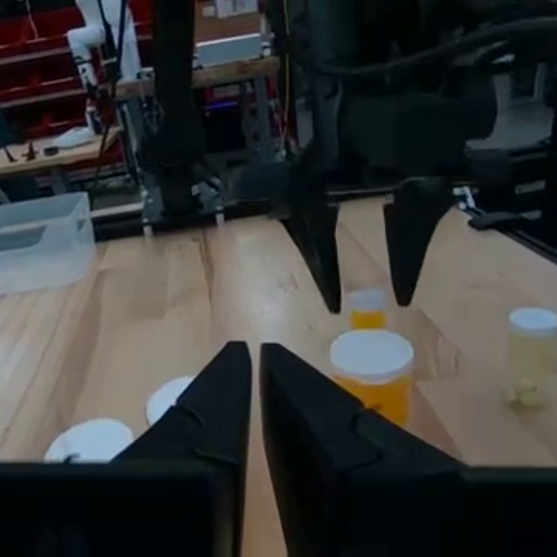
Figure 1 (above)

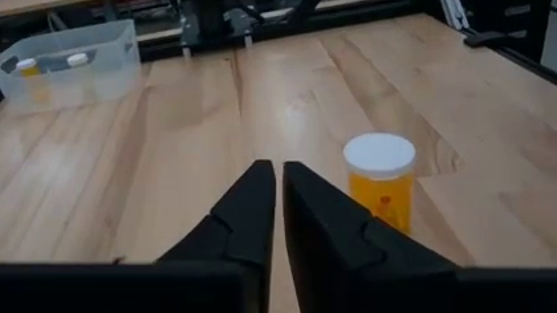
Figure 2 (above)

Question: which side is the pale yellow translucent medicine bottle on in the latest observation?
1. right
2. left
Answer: 1

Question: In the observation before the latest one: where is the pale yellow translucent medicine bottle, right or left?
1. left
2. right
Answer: 2

